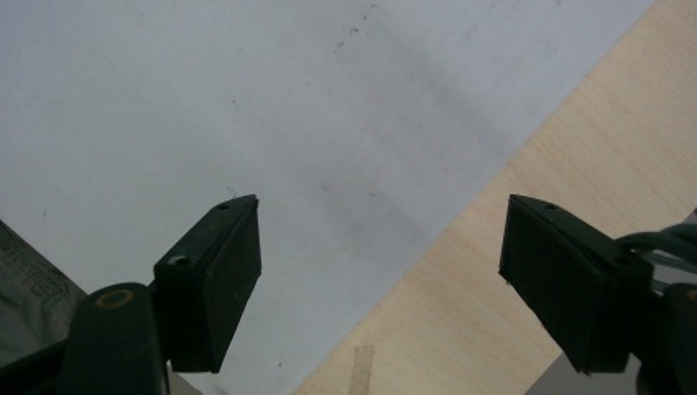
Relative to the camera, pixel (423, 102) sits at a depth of 8.2 in.
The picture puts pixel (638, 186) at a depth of 9.2 in.
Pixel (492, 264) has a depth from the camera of 9.2 in.
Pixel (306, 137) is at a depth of 8.1 in.
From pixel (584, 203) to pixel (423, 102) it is 5.1 in.
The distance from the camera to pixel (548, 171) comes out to 9.1 in.
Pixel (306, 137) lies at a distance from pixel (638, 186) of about 8.6 in.
